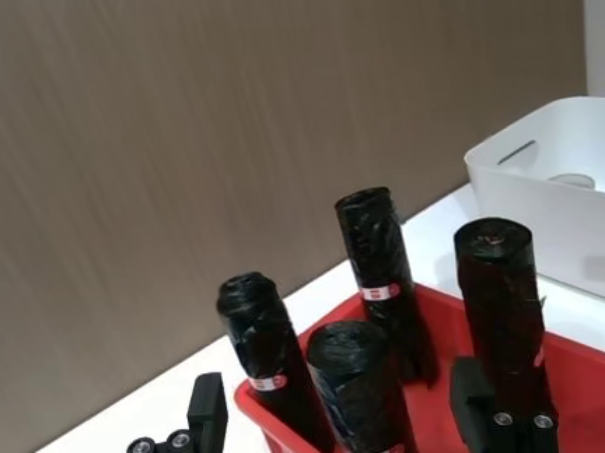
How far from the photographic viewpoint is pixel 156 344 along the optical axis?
549mm

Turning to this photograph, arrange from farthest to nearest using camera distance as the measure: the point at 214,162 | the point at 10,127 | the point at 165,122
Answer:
the point at 214,162 → the point at 165,122 → the point at 10,127

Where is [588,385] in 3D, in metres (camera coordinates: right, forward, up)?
(0.185, 0.355, -0.103)

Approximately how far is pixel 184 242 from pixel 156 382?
14.2 cm

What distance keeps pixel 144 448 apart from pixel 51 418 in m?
0.406

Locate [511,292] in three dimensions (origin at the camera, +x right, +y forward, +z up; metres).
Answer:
(0.123, 0.323, -0.039)

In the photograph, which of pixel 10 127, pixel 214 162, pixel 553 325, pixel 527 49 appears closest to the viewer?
pixel 10 127

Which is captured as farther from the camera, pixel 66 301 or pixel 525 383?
pixel 66 301

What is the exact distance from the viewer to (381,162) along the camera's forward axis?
64.9 cm

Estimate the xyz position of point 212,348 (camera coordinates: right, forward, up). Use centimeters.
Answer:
(-9.3, 57.8, -12.6)

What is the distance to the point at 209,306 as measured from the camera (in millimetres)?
572

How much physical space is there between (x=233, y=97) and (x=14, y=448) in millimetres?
372

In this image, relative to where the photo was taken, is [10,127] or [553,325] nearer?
[10,127]

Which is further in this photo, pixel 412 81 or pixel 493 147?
pixel 412 81

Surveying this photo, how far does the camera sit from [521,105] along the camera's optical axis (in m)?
0.752

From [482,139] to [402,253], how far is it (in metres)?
0.366

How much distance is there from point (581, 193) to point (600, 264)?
2.69 inches

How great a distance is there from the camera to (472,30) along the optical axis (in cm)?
66.9

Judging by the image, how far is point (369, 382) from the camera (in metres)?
0.278

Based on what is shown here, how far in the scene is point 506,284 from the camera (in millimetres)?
321

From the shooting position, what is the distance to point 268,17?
529mm

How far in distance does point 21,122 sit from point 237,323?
24.8 centimetres

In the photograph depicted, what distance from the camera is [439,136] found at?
0.685m
